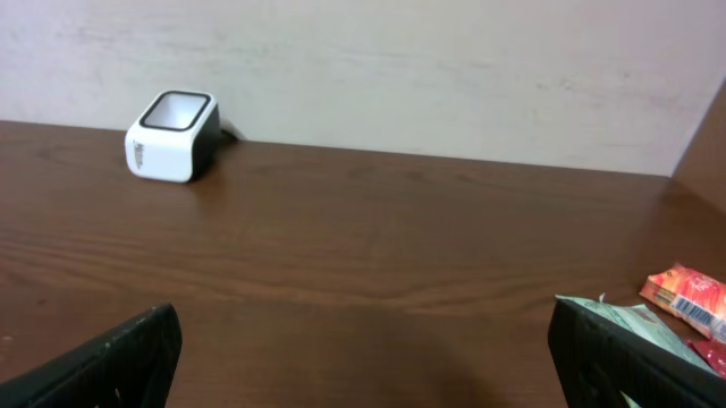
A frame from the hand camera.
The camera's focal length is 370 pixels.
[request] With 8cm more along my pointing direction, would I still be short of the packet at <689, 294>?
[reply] Yes
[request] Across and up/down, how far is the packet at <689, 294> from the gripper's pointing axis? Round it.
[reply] Right: 30cm; down: 15cm
